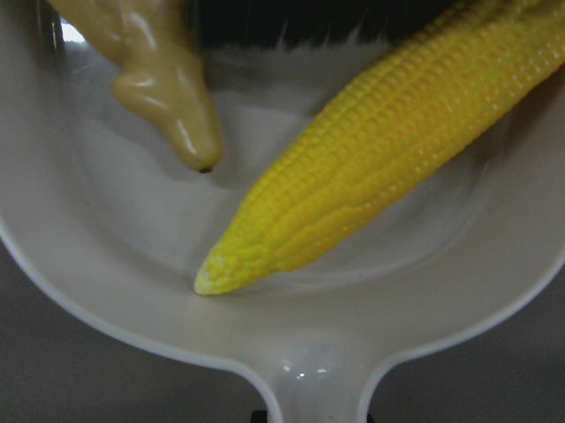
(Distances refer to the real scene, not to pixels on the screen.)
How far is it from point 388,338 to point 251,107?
112 mm

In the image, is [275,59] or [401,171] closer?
[401,171]

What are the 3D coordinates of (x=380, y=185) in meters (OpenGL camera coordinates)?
(0.036, 0.010, -0.151)

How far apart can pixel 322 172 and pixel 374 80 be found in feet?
0.133

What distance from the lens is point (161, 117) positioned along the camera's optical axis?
0.157 m

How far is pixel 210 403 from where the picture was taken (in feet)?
0.680

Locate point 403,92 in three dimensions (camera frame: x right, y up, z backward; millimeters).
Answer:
(44, 44, -148)

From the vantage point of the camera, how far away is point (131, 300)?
0.144 meters

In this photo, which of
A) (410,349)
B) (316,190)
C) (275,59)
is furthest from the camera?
(275,59)

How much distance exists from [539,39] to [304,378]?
14.3 cm

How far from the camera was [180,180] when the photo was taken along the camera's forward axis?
0.185 meters

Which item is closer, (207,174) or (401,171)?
(401,171)

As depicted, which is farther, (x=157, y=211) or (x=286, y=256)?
(x=157, y=211)

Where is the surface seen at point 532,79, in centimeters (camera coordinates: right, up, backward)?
(9.1, 4.9, -14.9)

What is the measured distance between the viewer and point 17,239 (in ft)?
0.417

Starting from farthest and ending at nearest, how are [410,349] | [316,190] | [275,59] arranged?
[275,59]
[316,190]
[410,349]

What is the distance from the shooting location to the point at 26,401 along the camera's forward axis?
0.197 metres

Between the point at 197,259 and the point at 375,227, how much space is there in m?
0.084

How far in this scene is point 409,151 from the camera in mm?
148

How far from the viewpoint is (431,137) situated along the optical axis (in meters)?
0.148

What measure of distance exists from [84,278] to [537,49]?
0.176m

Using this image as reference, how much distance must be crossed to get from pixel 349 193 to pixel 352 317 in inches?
1.85

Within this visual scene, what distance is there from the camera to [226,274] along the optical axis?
162 millimetres
